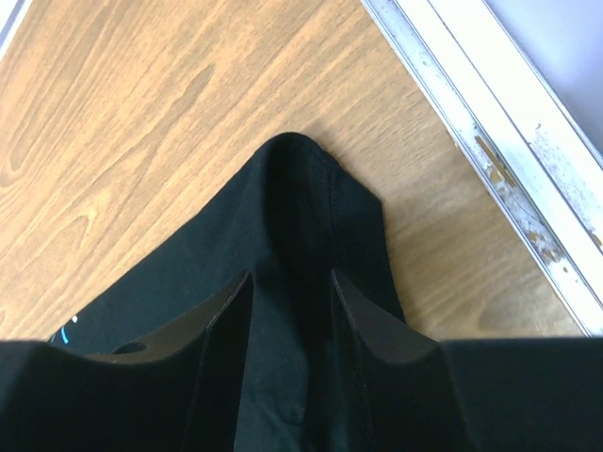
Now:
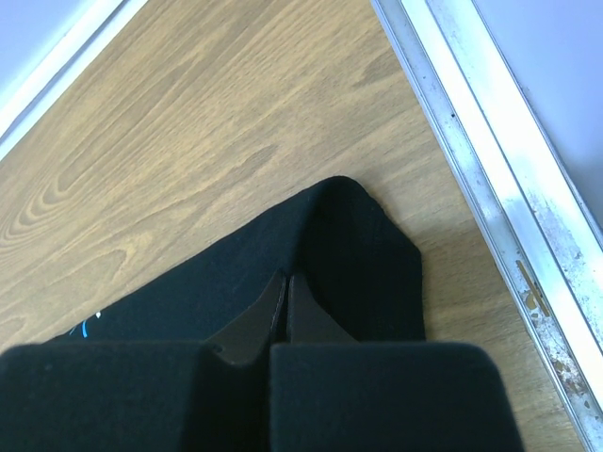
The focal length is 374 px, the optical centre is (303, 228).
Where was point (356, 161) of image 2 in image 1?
[293, 59]
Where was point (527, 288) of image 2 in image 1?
[489, 163]
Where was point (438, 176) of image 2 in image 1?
[376, 53]
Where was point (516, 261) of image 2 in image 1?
[475, 137]
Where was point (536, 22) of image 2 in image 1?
out of view
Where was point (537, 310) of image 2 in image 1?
[503, 183]
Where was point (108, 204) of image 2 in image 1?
[63, 172]
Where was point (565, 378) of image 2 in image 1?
[540, 247]
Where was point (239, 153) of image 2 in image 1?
[179, 82]
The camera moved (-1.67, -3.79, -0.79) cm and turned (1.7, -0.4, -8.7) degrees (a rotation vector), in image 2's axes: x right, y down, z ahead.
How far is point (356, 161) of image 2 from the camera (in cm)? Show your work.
Match in image 1: (293, 59)
Lens distortion: small
Without the rotation = (293, 59) rotated by (-1.7, 0.4, 8.7) degrees = (320, 73)
Disparity in y = 73 - 161 = -88 px
Pixels from centre = 73 - 228 = -155 px
Depth = (focal length × move down - pixels from centre × move ahead) / disparity = (374 × (-3.79) - (-155) × (-0.79)) / (-88) = (-1417.46 - 122.45) / (-88) = -1539.91 / (-88) = 17.5 cm
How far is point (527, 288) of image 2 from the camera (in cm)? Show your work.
Match in image 1: (489, 163)
Lens distortion: small
Without the rotation = (489, 163) rotated by (-1.7, 0.4, 8.7) degrees = (498, 203)
Disparity in y = 203 - 288 = -85 px
Pixels from centre = 203 - 228 = -25 px
Depth = (focal length × move down - pixels from centre × move ahead) / disparity = (374 × (-3.79) - (-25) × (-0.79)) / (-85) = (-1417.46 - 19.75) / (-85) = -1437.21 / (-85) = 16.9 cm
